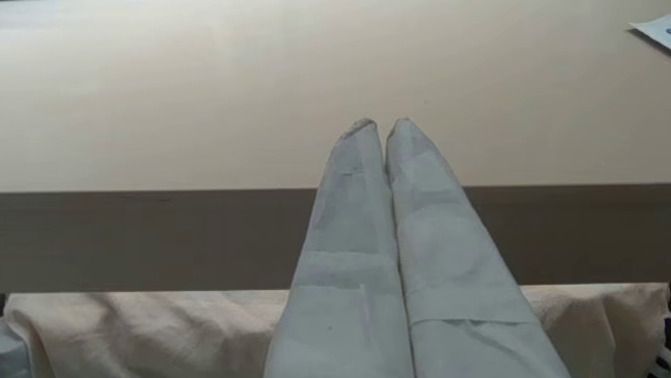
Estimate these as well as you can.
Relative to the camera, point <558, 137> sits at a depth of forty-five centimetres.
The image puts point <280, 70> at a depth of fifty-one centimetres.
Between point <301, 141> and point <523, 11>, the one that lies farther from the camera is point <523, 11>.
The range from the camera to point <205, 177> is forty-two centimetres.
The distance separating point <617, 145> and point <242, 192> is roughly twenty-four centimetres.
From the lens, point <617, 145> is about forty-four centimetres away.
